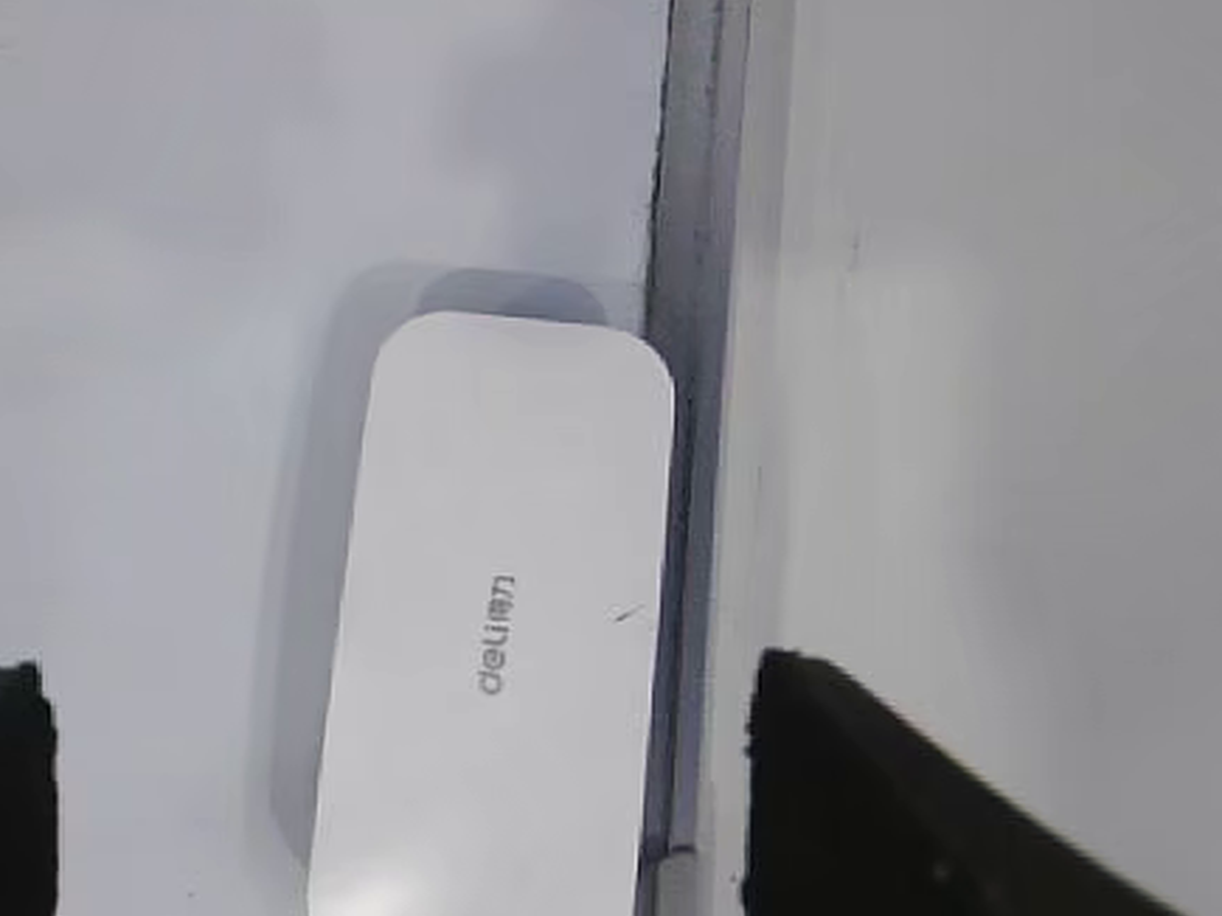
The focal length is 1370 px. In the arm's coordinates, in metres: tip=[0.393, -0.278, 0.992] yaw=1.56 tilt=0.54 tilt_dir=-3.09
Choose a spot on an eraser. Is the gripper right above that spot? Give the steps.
Eraser: at (493, 658)
Where the gripper would land: (410, 678)
Offset right in the image: about 0.016 m
Offset up in the image: about 0.003 m
Image right, in the arm's axes = (cos(yaw), sin(yaw)) = (cos(1.56), sin(1.56)) = (0.011, 1.000)
Image up, in the arm's axes = (-sin(yaw), cos(yaw)) = (-1.000, 0.011)
Move = offset right * image right + offset up * image up = 0.016 * (0.011, 1.000) + 0.003 * (-1.000, 0.011) = (-0.003, 0.016) m
Target = tip + move = (0.393, -0.278) + (-0.003, 0.016) = (0.390, -0.262) m
Length of the move = sqrt((-0.003)^2 + 0.016^2) = 0.016 m
Lined up (within 0.02 m)? 0.016 < 0.02, so yes
